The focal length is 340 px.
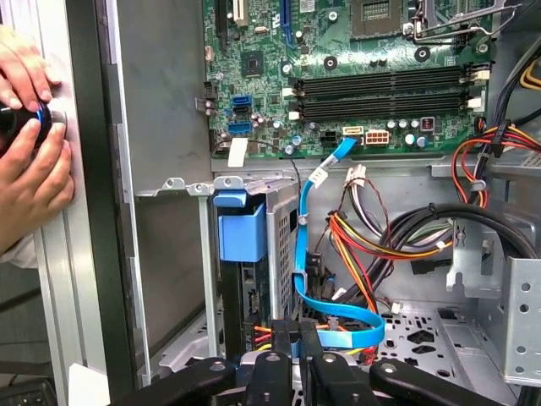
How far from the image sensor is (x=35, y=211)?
38.9cm

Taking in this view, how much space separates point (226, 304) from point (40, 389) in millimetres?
612

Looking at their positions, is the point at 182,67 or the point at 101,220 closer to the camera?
the point at 101,220

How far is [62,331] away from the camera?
0.450m

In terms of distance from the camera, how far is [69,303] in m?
0.439

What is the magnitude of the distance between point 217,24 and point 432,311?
13.18 inches

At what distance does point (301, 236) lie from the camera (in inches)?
10.26

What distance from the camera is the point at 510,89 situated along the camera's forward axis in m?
0.250

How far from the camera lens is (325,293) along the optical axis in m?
0.312

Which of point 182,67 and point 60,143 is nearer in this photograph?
point 182,67

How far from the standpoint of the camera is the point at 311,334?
142 mm

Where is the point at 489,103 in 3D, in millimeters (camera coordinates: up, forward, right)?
(84, 267, 177)

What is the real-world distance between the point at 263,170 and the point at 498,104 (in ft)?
0.670

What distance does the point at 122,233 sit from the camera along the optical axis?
7.53 inches

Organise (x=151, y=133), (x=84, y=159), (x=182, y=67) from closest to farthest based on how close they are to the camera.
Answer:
(x=84, y=159)
(x=151, y=133)
(x=182, y=67)

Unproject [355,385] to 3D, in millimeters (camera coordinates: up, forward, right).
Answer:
(-50, 94, 24)

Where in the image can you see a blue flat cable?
[363,338]

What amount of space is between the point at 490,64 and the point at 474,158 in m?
0.072

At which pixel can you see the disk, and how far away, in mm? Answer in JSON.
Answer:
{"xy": [251, 296], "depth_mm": 196}
